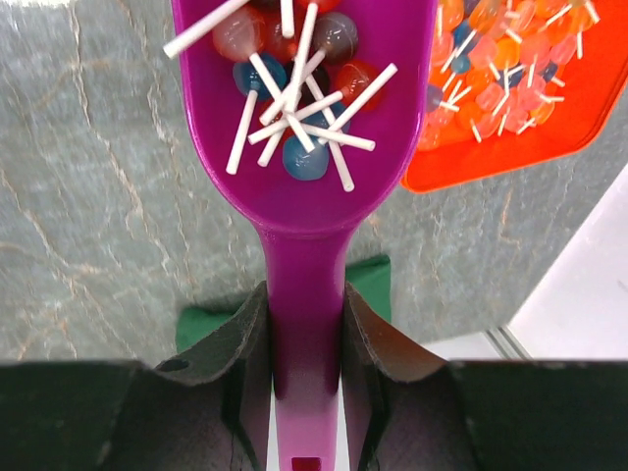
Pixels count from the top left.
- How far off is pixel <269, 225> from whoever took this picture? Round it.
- 4 inches
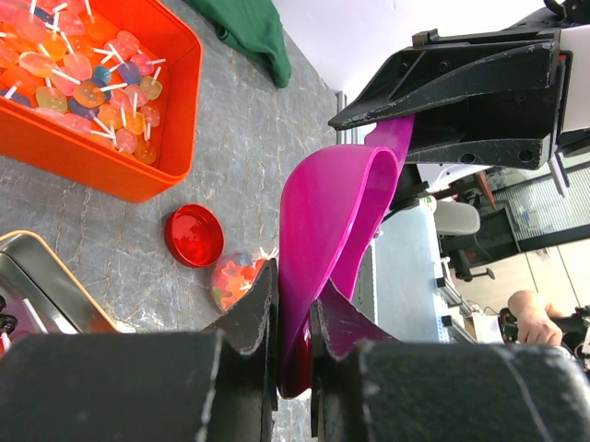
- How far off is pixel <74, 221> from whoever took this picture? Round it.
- 11 inches
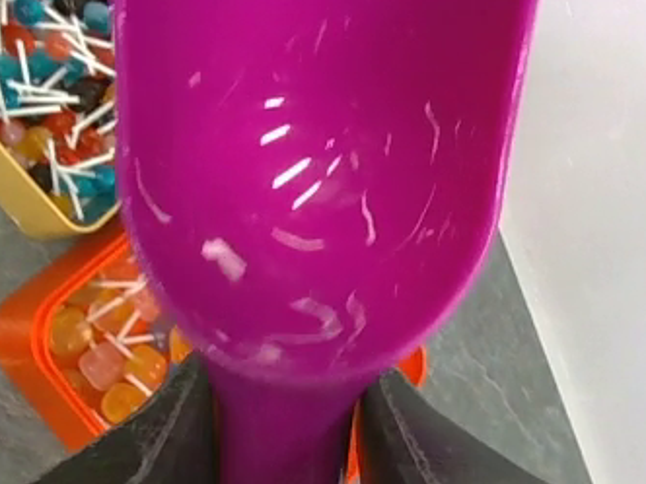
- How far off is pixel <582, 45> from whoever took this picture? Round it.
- 21 inches
